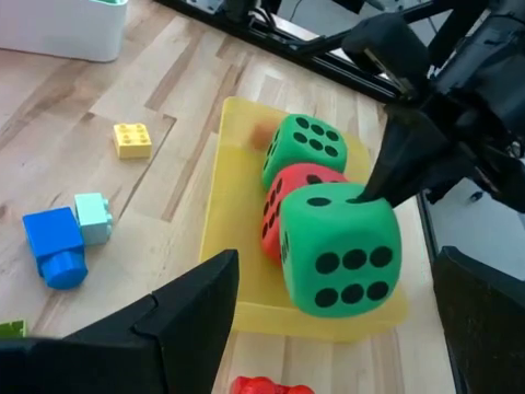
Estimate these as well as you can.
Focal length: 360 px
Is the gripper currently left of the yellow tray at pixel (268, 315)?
No.
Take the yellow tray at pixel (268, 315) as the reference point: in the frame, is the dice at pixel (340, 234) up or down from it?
Up.
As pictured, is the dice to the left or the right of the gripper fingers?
Right.
